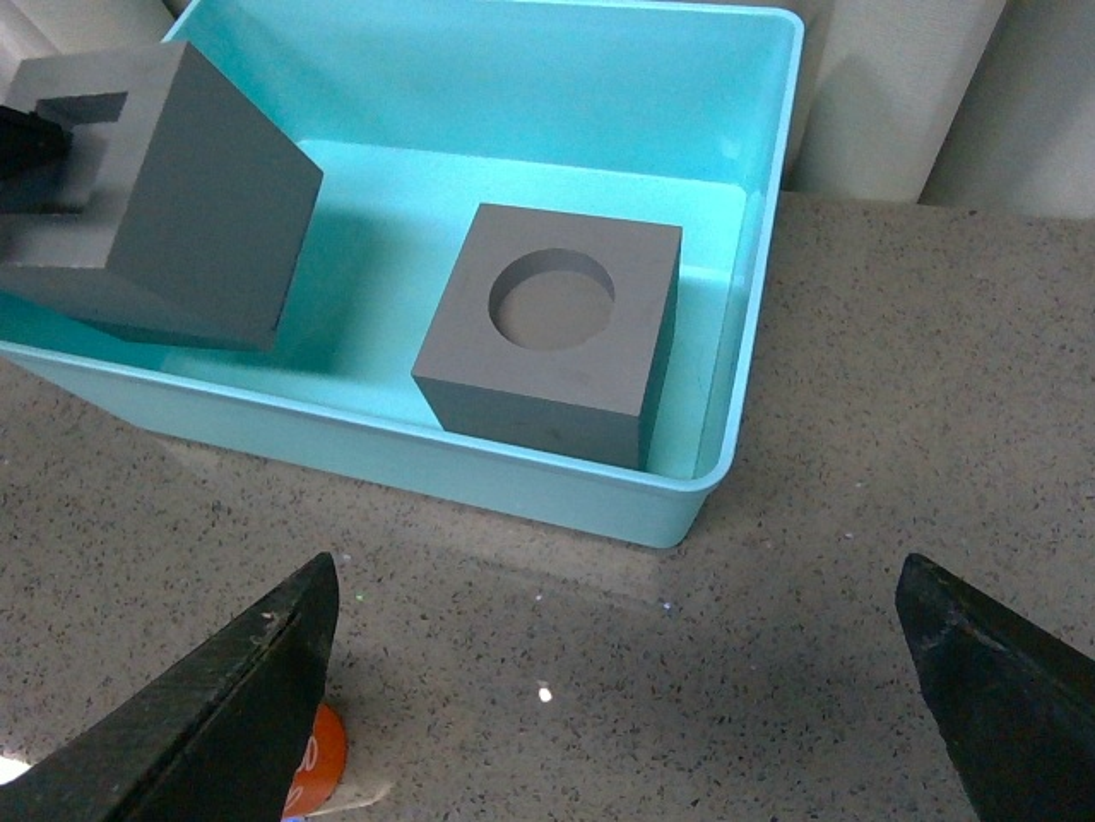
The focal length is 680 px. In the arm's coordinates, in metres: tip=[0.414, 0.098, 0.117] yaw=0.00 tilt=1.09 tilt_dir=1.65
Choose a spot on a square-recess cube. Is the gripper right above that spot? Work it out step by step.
Square-recess cube: at (161, 235)
Where the gripper would land: (636, 740)
Error right in the image ≈ -0.166 m
Error up in the image ≈ 0.161 m
Image right, in the arm's axes = (cos(yaw), sin(yaw)) = (cos(0.00), sin(0.00)) = (1.000, 0.000)
Image up, in the arm's axes = (-sin(yaw), cos(yaw)) = (0.000, 1.000)
Move = error right · image right + error up · image up = -0.166 · (1.000, 0.000) + 0.161 · (0.000, 1.000) = (-0.166, 0.161) m
Goal = tip + move = (0.414, 0.098) + (-0.166, 0.161) = (0.248, 0.259) m
Length of the move = √((-0.166)² + 0.161²) = 0.231 m
Lined up (within 0.02 m)? 0.231 ≥ 0.02, so no
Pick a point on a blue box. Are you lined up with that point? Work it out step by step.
Blue box: at (644, 112)
Where the gripper would land: (636, 740)
Error right in the image ≈ 0.024 m
Error up in the image ≈ 0.301 m
Image right, in the arm's axes = (cos(yaw), sin(yaw)) = (cos(0.00), sin(0.00)) = (1.000, 0.000)
Image up, in the arm's axes = (-sin(yaw), cos(yaw)) = (0.000, 1.000)
Move = error right · image right + error up · image up = 0.024 · (1.000, 0.000) + 0.301 · (0.000, 1.000) = (0.024, 0.301) m
Goal = tip + move = (0.414, 0.098) + (0.024, 0.301) = (0.438, 0.399) m
Length of the move = √(0.024² + 0.301²) = 0.302 m
Lined up (within 0.02 m)? 0.302 ≥ 0.02, so no
